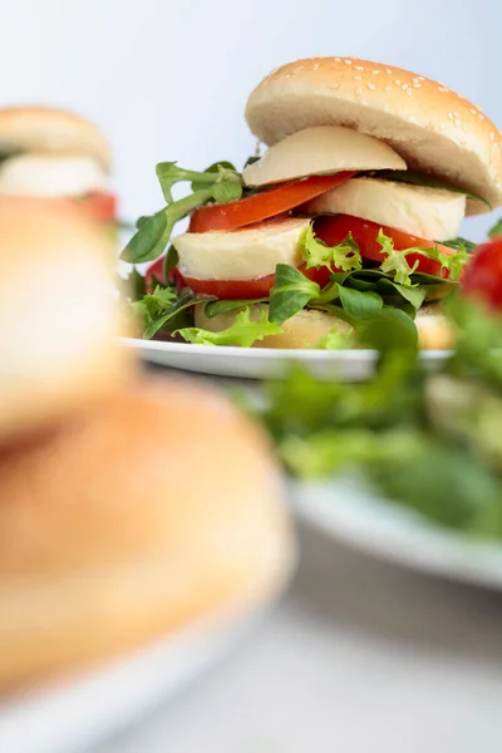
<question>Measure the straight-line distance from the toasted bun crust located at column 324, row 321 to the tomato slice located at column 264, row 203.
a: 1.1 centimeters
b: 6.0 centimeters
c: 2.0 centimeters
d: 3.4 centimeters</question>
<answer>b</answer>
<question>Depth check: which is nearer the camera, the mozzarella slice located at column 321, row 156 or the spot at pixel column 365, row 419?
a: the mozzarella slice located at column 321, row 156
b: the spot at pixel column 365, row 419</question>
<answer>b</answer>
<question>Of the two, the tomato slice located at column 264, row 203 and the spot at pixel column 315, row 488, which is closest to the camera?
a: the tomato slice located at column 264, row 203
b: the spot at pixel column 315, row 488</question>
<answer>b</answer>
<question>Which of the spot at pixel column 319, row 390 and the toasted bun crust located at column 324, row 321 is at the front, depth-wise?
a: the toasted bun crust located at column 324, row 321
b: the spot at pixel column 319, row 390</question>
<answer>b</answer>
<question>Checking: how far is the spot at pixel column 32, row 458 from my camera right now?
a: 14.4 centimeters
b: 28.0 centimeters</question>
<answer>b</answer>
